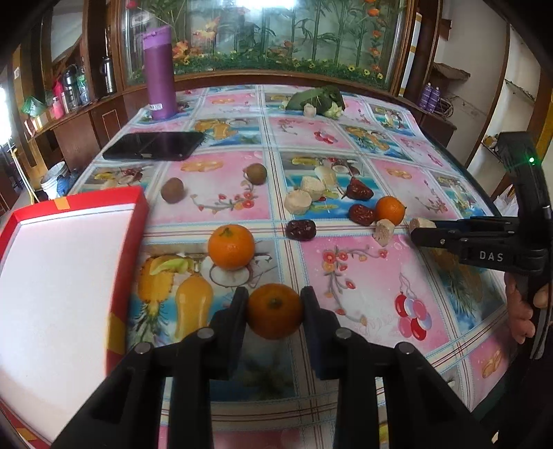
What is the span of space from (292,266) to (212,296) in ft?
0.219

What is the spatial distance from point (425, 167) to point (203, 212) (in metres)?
0.389

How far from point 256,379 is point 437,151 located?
0.604 meters

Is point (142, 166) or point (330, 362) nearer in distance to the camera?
point (330, 362)

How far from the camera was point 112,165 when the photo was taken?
24.9 cm

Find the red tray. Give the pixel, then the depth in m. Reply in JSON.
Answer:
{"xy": [133, 220], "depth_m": 0.153}

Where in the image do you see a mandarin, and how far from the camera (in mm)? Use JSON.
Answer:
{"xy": [275, 310], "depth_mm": 102}

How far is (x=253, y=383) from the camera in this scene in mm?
112

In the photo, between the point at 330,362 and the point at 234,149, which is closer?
the point at 330,362

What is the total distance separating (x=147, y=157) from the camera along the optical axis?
0.822 feet

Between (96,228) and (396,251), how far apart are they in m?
0.310

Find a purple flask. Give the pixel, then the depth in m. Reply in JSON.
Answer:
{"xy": [159, 73], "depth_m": 0.284}

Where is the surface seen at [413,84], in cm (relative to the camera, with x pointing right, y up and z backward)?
(102.7, 112.8, -99.2)

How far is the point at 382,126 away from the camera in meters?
0.417

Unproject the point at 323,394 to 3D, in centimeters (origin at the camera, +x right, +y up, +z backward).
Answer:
(3.3, -10.1, -10.8)

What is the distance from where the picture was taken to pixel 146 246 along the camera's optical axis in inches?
6.71

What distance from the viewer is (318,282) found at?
0.162m

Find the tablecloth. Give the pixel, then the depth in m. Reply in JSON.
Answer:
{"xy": [363, 276], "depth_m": 0.166}

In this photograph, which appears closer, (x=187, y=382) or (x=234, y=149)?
(x=187, y=382)

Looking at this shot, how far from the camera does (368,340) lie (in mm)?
133

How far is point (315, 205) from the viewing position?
21.5 cm

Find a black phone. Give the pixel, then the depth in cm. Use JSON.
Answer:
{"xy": [153, 145], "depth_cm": 26.3}
